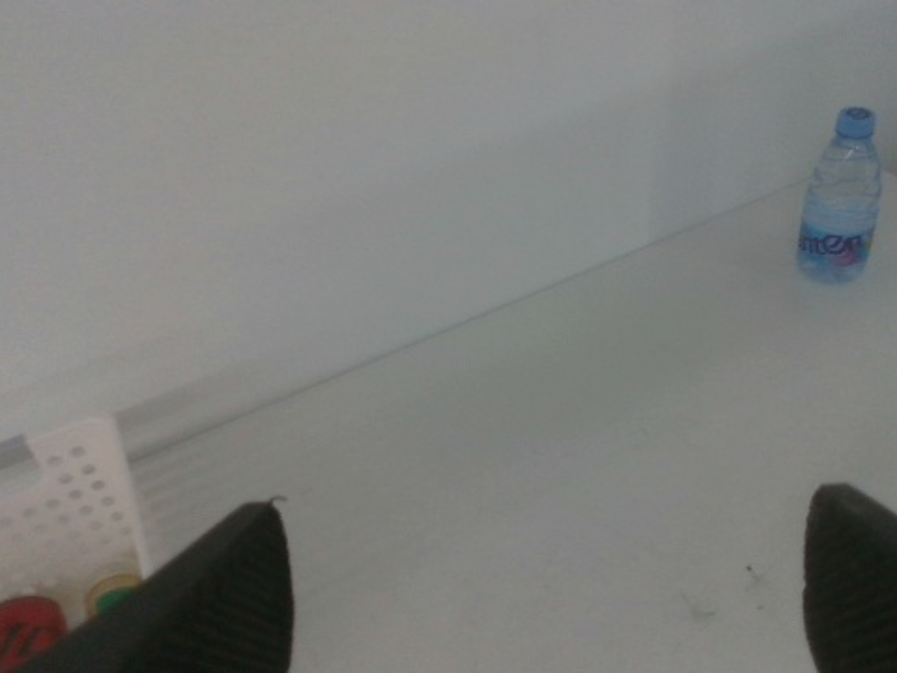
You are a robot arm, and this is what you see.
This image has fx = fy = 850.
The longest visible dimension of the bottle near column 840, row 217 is 6.1 inches.
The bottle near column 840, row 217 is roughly 2.3 inches across.
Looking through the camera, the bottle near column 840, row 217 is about 29.5 inches away.
